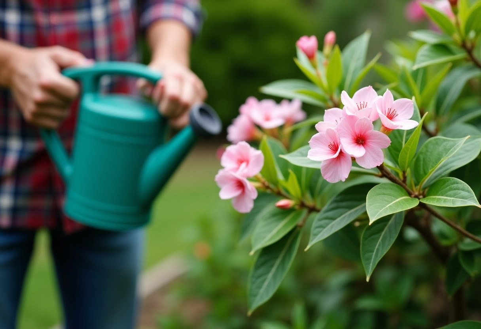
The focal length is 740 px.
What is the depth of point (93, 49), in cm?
107.3
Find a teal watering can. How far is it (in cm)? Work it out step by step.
Location: (120, 150)
Edges: (91, 225), (151, 70)
Apparent span = √((151 − 91)² + (225 − 70)²) = 166 px
Actual span ≈ 21.2 cm
Depth = focal length × actual span ÷ apparent span = 740 × 21.2 ÷ 166 = 94.5 cm
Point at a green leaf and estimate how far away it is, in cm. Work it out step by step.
Location: (271, 269)
Edges: (249, 314), (296, 228)
Apparent span = √((296 − 249)² + (314 − 228)²) = 98 px
Actual span ≈ 9.8 cm
Depth = focal length × actual span ÷ apparent span = 740 × 9.8 ÷ 98 = 74.0 cm
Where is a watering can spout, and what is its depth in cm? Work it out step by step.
Location: (175, 152)
Edges: (139, 194), (213, 109)
Apparent span = √((213 − 139)² + (194 − 109)²) = 113 px
Actual span ≈ 14.3 cm
Depth = focal length × actual span ÷ apparent span = 740 × 14.3 ÷ 113 = 93.6 cm
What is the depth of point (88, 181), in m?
0.947
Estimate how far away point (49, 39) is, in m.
1.032
